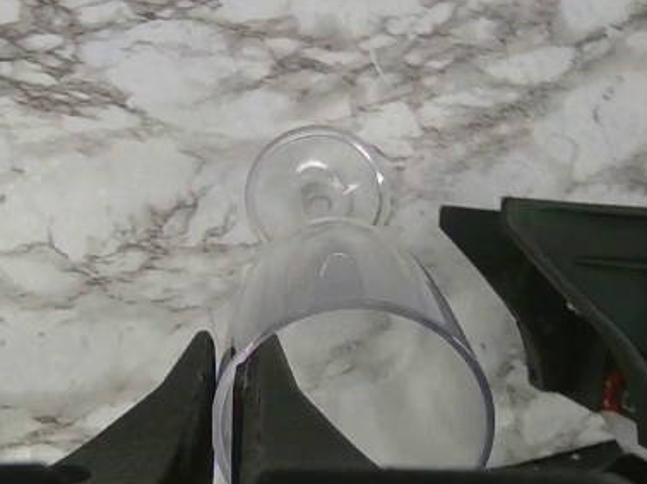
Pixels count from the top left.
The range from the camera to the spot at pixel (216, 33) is 43.9 centimetres.
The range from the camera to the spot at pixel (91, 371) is 41.2 centimetres.
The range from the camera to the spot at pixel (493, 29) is 50.1 centimetres.
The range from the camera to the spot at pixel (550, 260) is 28.8 centimetres.
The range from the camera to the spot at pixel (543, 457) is 51.4 centimetres.
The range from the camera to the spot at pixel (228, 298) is 44.1 centimetres.
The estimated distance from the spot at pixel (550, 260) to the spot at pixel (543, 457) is 28.2 centimetres.
